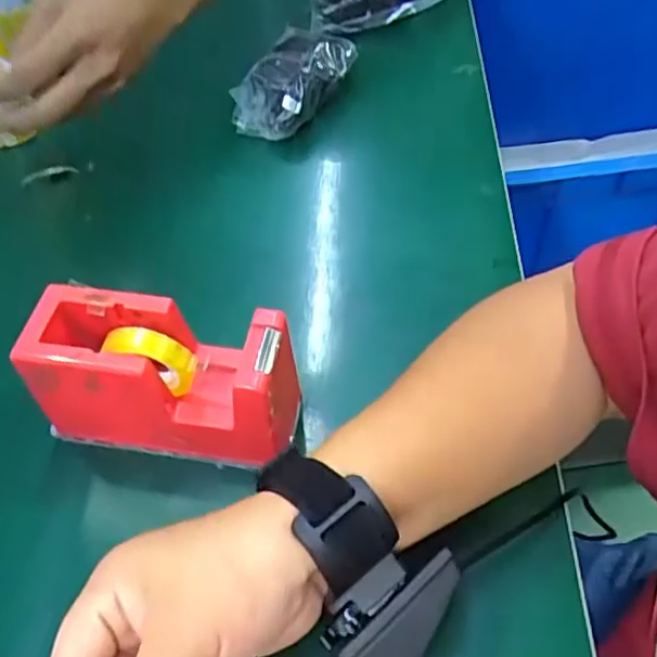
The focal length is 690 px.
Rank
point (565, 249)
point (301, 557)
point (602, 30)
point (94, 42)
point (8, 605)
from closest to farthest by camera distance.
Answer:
1. point (301, 557)
2. point (8, 605)
3. point (94, 42)
4. point (565, 249)
5. point (602, 30)

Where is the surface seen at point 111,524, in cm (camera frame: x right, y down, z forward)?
(-11.4, 10.3, 36.4)

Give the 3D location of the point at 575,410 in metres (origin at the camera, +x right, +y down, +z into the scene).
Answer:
(0.112, 0.037, 0.316)

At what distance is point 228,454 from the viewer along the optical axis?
364mm

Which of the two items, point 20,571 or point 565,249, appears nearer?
point 20,571

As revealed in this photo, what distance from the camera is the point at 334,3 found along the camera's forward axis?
0.617m

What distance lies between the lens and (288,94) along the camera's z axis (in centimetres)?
51.9

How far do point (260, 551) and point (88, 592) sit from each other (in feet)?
0.213

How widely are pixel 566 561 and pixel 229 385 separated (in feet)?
0.621

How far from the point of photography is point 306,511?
0.839ft

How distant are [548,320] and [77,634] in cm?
23.2

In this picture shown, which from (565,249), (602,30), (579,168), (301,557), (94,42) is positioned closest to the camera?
(301,557)

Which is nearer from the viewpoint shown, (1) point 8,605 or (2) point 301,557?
(2) point 301,557

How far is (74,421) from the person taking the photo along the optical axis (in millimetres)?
366

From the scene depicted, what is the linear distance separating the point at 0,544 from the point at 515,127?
86.3 cm

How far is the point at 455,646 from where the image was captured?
1.073ft

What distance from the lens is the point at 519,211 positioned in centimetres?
66.3

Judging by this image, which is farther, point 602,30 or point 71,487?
point 602,30

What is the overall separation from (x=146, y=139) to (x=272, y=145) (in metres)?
0.119

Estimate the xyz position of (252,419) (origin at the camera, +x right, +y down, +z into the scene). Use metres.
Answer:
(-0.037, 0.043, 0.333)

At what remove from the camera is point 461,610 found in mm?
329

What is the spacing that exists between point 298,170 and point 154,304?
0.252 metres

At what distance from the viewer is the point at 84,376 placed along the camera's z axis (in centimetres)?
32.7
